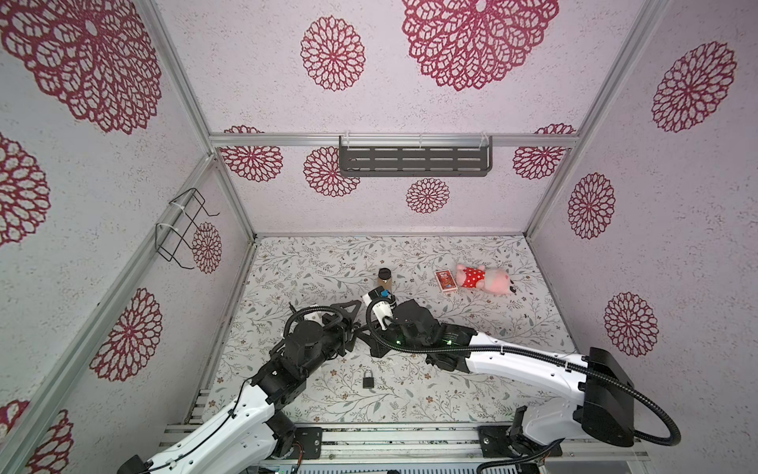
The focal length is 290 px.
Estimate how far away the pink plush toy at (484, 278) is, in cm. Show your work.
Real size ≈ 18.7 cm
Opposite edges: (456, 273), (511, 283)
Size in the image = √((511 - 456)² + (283 - 273)²) = 56 px
Distance from the camera = focal length · real size / size in the image = 290 · 18.7 / 56 = 96.8 cm
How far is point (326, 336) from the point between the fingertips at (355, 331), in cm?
9.8
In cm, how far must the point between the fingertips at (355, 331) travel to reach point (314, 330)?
17.5
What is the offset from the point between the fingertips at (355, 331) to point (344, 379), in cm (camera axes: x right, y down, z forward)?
-4.4, 16.9, 13.0
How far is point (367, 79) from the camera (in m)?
0.828
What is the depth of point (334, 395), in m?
0.832
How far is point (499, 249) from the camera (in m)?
1.197
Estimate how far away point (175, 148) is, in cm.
81.4
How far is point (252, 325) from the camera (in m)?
0.973
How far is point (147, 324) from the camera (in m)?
0.722
